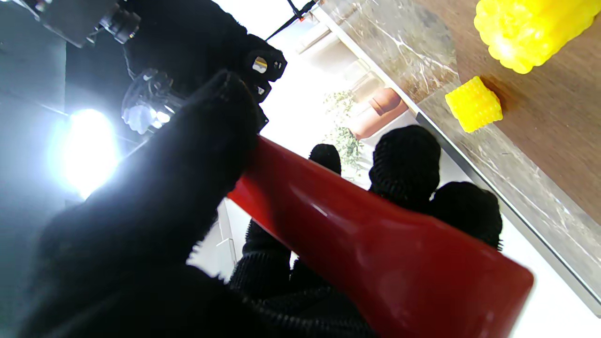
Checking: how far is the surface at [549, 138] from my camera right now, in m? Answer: 0.213 m
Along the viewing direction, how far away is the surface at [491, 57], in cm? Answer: 21.3 cm
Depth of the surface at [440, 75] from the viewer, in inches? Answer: 14.1 in
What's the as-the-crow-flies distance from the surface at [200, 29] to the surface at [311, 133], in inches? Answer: 22.7 in
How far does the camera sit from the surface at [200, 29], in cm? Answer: 19.7 cm
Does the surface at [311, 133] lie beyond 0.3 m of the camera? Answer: yep
